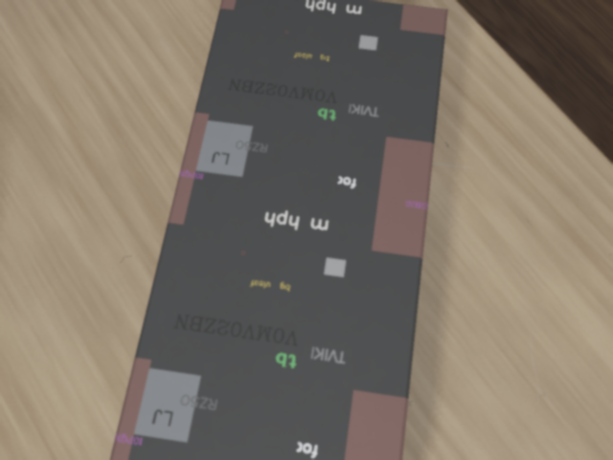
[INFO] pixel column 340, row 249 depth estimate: 194 millimeters
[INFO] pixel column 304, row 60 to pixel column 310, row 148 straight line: 27 millimeters
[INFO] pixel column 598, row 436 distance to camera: 269 millimeters
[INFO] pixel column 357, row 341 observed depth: 185 millimeters
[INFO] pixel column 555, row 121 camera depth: 319 millimeters
